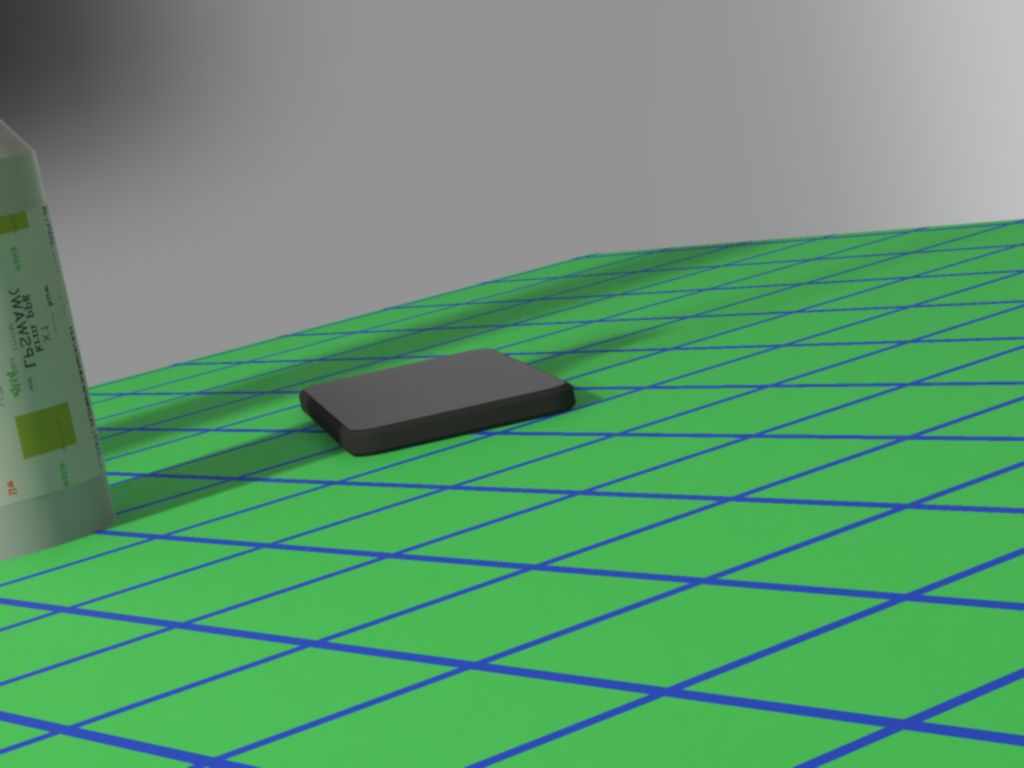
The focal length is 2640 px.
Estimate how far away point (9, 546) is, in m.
0.738
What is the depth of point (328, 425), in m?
0.843
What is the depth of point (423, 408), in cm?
81.6
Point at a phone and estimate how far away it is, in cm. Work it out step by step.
Pixel: (433, 401)
Opposite edges: (319, 425), (549, 375)
Span in pixels = √((549 − 319)² + (425 − 375)²) = 235 px
Real span ≈ 7.8 cm
Depth = focal length × real span / span in pixels = 2640 × 7.8 / 235 = 87.6 cm
